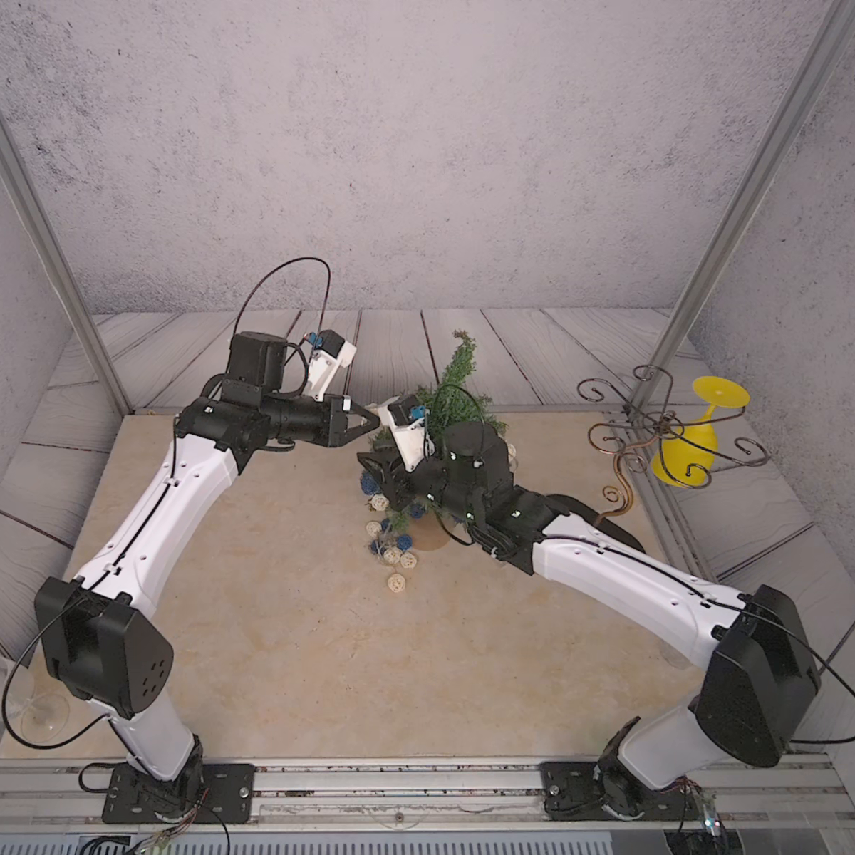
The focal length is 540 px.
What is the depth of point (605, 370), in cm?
119.7
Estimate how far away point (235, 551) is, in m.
1.012
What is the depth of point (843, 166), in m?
0.740
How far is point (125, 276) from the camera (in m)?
1.022
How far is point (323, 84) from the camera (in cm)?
79.2
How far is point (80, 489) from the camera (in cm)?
108.2
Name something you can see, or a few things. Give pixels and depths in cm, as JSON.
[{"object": "aluminium mounting rail", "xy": [306, 801], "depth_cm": 74.2}, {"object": "black metal glass rack", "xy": [644, 408], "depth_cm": 124.2}]
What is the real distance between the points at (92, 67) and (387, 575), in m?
0.905
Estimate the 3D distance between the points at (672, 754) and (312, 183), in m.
0.930
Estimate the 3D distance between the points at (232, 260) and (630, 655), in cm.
97.4
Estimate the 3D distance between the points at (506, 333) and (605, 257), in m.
0.225
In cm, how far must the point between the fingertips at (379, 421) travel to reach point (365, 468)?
6.8
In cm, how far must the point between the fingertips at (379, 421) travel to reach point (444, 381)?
10.9
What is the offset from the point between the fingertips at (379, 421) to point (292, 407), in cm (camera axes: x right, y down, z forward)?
-11.1, -1.3, -8.5
